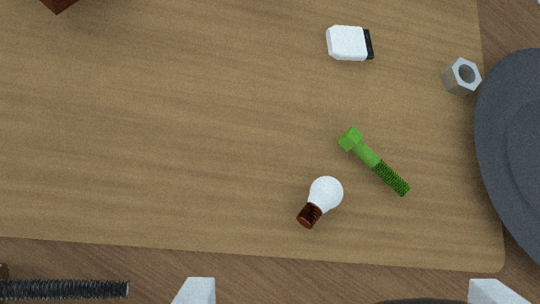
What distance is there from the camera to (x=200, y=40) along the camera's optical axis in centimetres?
25.2

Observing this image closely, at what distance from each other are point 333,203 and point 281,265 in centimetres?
5.0

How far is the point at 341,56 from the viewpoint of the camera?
0.275m

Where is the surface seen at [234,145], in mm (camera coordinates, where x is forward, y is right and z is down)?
(240, -22, -4)

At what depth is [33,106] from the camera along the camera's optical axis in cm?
21.0

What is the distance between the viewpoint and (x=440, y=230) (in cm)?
27.0

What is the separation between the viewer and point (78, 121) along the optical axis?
0.707ft

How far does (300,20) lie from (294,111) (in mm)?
73

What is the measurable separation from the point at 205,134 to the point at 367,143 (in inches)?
4.55

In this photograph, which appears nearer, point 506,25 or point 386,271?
point 386,271

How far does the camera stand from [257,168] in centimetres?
24.1

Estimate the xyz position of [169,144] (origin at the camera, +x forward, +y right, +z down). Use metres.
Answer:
(0.228, -0.061, -0.004)

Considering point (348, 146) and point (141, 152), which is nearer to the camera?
point (141, 152)

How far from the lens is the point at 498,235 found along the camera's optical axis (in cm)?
28.4

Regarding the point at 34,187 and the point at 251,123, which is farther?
the point at 251,123

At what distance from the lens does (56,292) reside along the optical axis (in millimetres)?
179

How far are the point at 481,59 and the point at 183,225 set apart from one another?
287 millimetres
